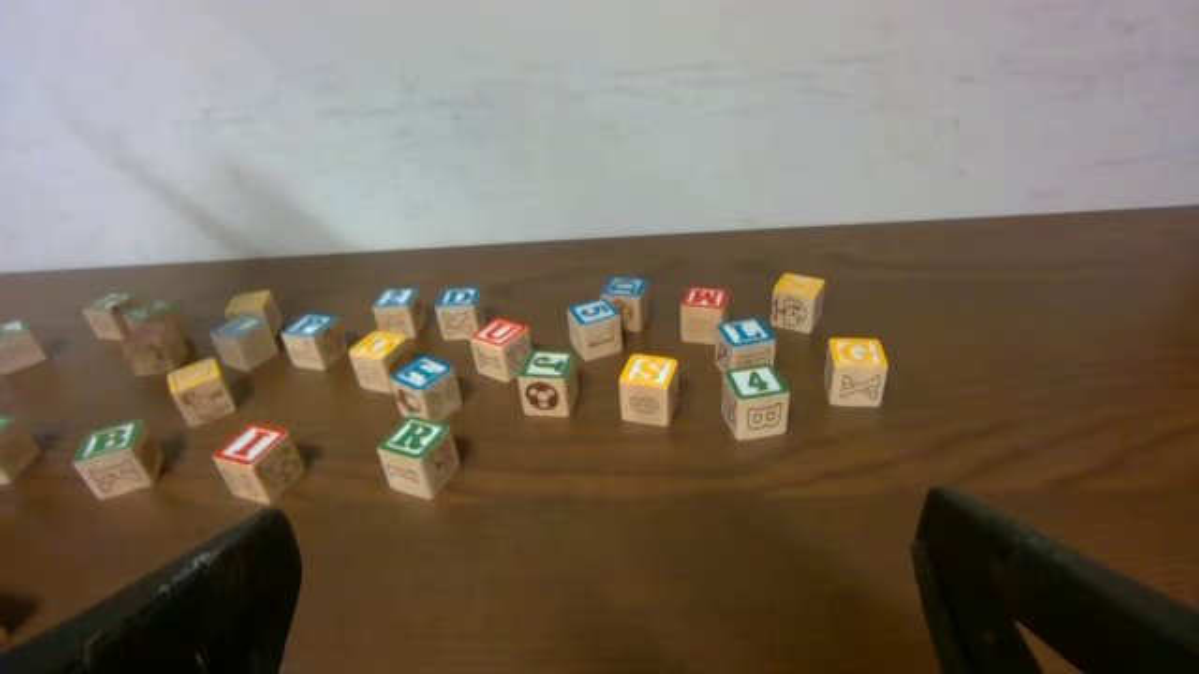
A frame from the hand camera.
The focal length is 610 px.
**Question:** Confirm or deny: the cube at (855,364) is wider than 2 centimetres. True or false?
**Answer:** true

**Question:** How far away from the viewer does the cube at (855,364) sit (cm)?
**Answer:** around 35.5 centimetres

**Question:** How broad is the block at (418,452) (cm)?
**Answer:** around 3.9 centimetres

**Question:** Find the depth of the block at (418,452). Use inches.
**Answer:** around 12.6 inches

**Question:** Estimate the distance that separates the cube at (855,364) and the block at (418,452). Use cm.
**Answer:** around 25.2 centimetres

